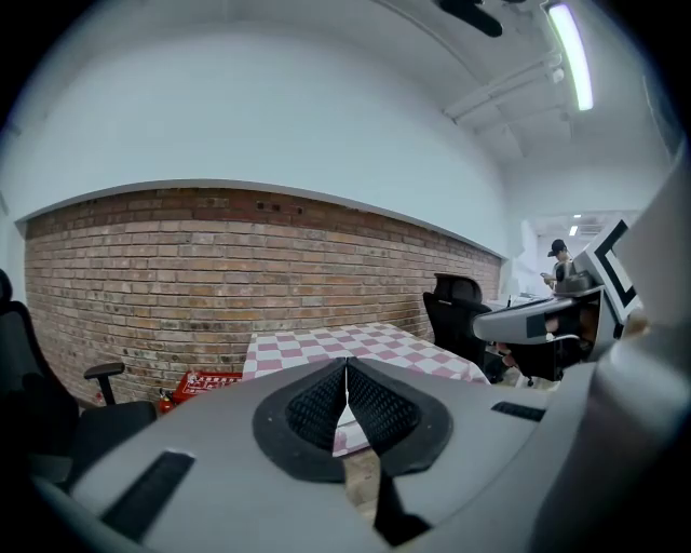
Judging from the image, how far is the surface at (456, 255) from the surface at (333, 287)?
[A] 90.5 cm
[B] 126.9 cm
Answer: B
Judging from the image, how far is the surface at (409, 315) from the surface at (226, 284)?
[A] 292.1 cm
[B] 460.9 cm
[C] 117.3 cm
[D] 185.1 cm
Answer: C
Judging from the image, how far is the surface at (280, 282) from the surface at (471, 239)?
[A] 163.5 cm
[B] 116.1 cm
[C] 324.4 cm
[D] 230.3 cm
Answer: A
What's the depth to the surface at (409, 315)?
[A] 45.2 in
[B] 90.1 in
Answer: A
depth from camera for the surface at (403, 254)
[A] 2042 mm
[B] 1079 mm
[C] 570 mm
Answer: B
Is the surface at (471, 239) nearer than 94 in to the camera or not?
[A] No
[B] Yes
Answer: B
